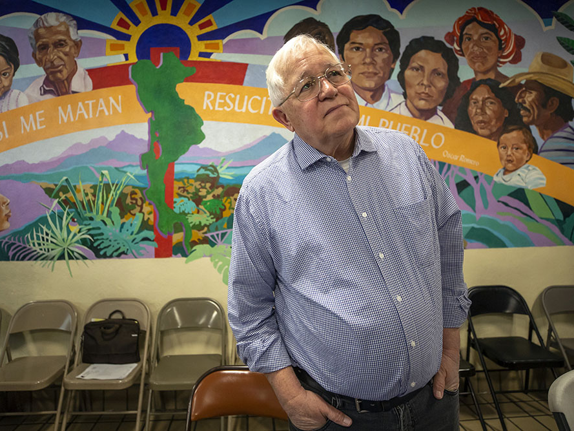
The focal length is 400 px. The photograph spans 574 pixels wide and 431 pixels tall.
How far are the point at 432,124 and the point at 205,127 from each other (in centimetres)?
177

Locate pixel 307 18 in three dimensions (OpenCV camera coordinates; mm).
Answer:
(153, -1491, 3034)

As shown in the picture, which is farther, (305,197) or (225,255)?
(225,255)

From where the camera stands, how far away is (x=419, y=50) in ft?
10.1

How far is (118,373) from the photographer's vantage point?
2679mm

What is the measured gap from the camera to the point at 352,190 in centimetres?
124

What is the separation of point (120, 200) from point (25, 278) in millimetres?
955

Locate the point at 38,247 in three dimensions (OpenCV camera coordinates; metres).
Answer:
(-1.90, 0.25, 3.12)

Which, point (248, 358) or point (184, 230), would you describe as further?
point (184, 230)

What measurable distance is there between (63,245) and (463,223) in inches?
123

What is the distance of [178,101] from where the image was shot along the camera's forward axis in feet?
10.0

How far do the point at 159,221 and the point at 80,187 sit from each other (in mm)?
644

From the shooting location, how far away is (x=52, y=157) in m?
3.09

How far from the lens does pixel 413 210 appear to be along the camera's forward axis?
1250 millimetres

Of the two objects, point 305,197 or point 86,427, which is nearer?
point 305,197

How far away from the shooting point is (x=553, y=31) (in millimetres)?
3104

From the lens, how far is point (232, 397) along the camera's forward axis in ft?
4.88

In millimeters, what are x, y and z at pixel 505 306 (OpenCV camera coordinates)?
(1706, 712, 3090)

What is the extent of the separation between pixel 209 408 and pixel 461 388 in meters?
2.38

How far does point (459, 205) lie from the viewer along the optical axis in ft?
10.2

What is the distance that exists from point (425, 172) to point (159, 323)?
2.40 m
